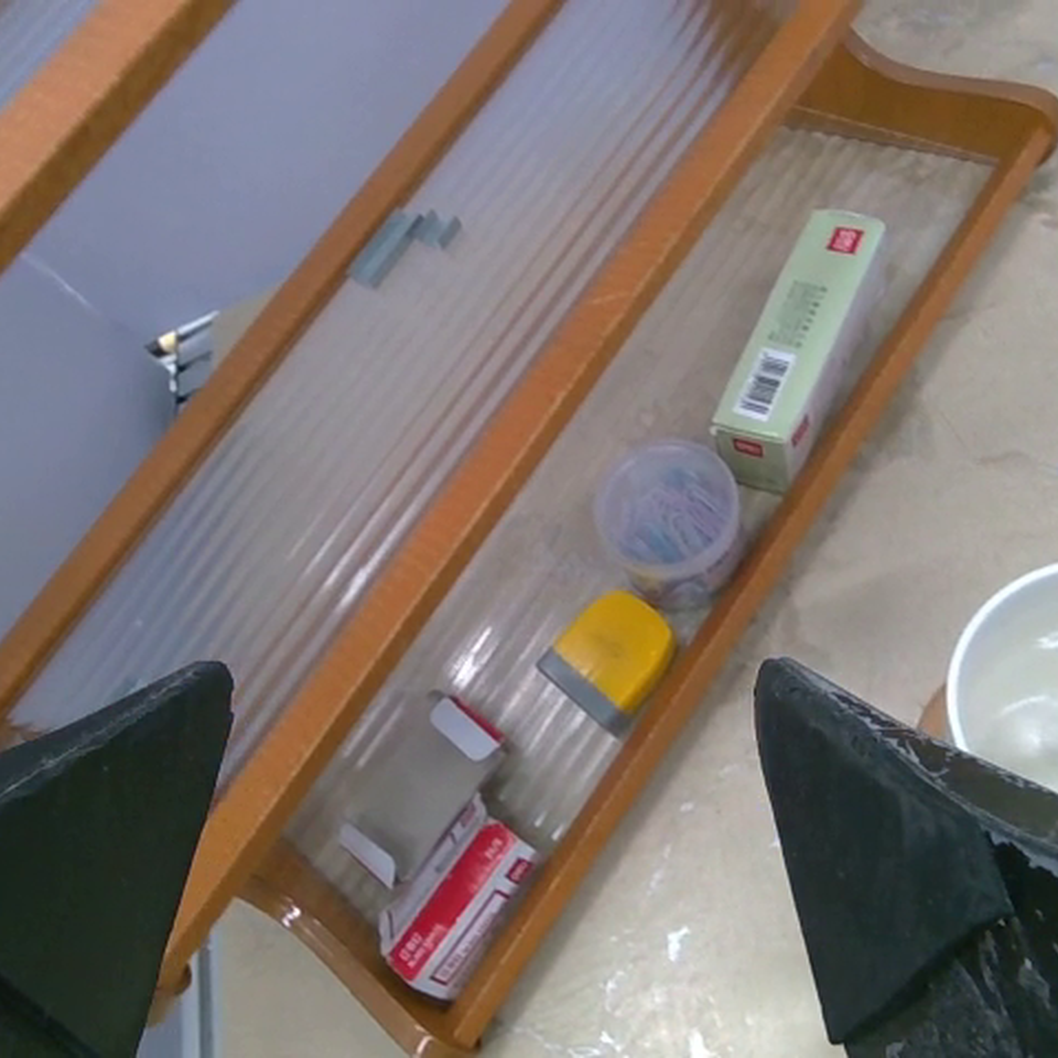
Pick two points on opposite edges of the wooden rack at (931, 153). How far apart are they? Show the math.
Physical size ≈ 48.7 cm
Opposite edges: (340, 974), (878, 55)
Apparent size = sqrt((878 - 340)^2 + (974 - 55)^2) = 1065 px
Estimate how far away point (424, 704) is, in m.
0.398
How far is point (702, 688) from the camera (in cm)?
35.0
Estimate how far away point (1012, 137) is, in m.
0.404
